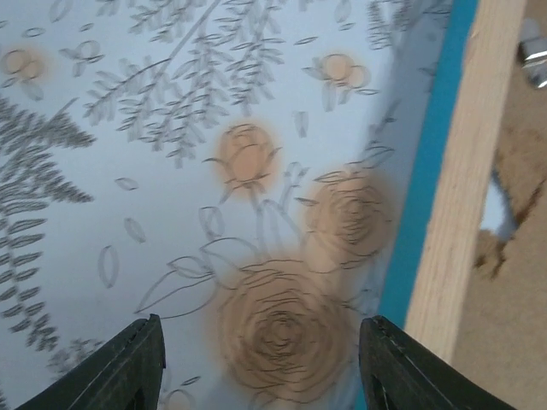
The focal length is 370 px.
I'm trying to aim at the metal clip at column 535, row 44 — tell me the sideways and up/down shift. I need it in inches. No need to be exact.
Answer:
right: 4 in, then up: 3 in
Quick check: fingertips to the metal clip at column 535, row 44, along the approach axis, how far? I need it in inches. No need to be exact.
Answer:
3 in
